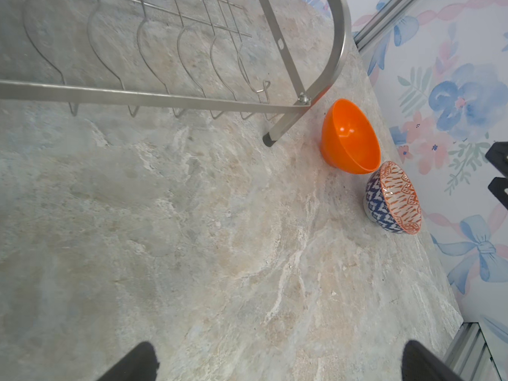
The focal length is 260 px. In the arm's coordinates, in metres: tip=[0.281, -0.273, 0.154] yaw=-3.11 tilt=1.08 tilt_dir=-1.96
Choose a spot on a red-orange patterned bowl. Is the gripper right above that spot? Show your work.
Red-orange patterned bowl: pixel (396, 198)
Spot straight below the gripper: (168, 347)
Error right in the picture ≈ 0.349 m
Error up in the picture ≈ 0.221 m
Picture right, in the arm's axes = (cos(yaw), sin(yaw)) = (cos(-3.11), sin(-3.11)) = (-1.000, -0.032)
Picture up, in the arm's axes = (-sin(yaw), cos(yaw)) = (0.032, -1.000)
Move = error right × picture right + error up × picture up = 0.349 × (-1.000, -0.032) + 0.221 × (0.032, -1.000) = (-0.342, -0.232) m
Goal = tip + move = (0.281, -0.273) + (-0.342, -0.232) = (-0.061, -0.505) m
Length of the move = √((-0.342)² + (-0.232)²) = 0.413 m
Lined up (within 0.02 m)? 0.413 ≥ 0.02, so no
